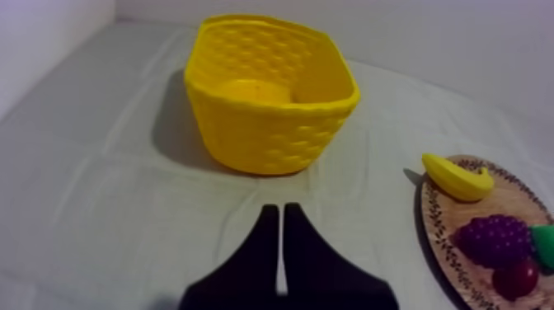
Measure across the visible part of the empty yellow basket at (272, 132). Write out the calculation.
True size ≈ 17.5 cm
Edge pixels: (183, 73), (345, 119)
Apparent size = √((345 - 183)² + (119 - 73)²) = 168 px
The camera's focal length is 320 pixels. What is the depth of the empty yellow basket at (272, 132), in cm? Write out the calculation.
Distance = focal length × true size / apparent size = 320 × 17.5 / 168 = 33.3 cm
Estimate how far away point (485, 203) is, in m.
0.417
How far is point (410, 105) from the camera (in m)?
0.605
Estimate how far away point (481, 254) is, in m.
0.321
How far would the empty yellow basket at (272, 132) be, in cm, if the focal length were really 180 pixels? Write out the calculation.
Distance = focal length × true size / apparent size = 180 × 17.5 / 168 = 18.8 cm
